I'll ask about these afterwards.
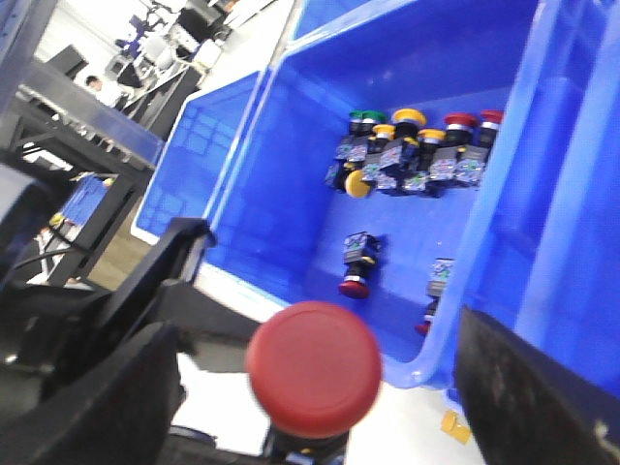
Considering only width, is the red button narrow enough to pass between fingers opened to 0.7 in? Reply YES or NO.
NO
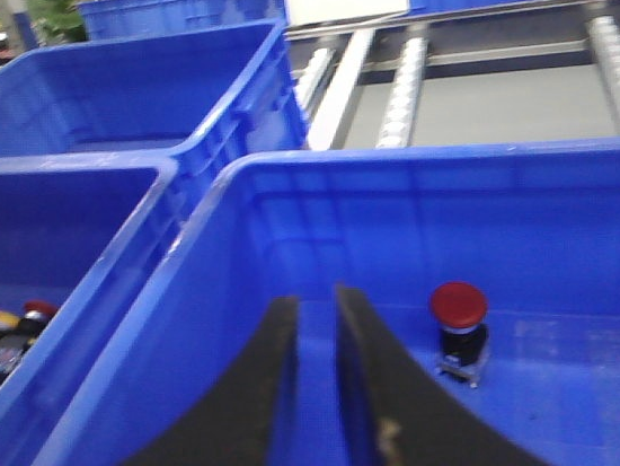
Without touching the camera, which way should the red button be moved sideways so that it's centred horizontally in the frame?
left
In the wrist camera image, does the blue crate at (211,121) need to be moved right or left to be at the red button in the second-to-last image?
right
